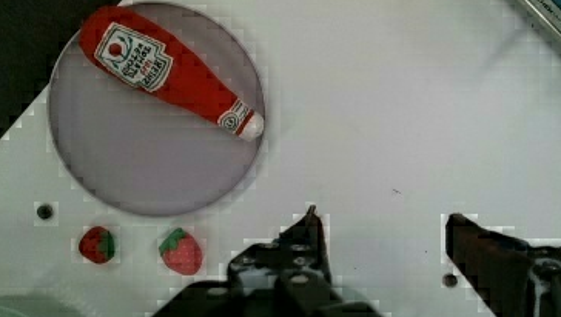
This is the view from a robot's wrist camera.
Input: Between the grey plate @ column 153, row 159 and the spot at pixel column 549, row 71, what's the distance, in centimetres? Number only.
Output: 47.1
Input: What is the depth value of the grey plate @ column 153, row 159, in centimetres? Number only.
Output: 54.5
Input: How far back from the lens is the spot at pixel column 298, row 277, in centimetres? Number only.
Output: 11.2
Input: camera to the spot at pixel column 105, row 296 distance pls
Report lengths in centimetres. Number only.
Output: 57.0
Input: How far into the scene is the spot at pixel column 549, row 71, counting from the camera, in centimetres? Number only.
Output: 55.7
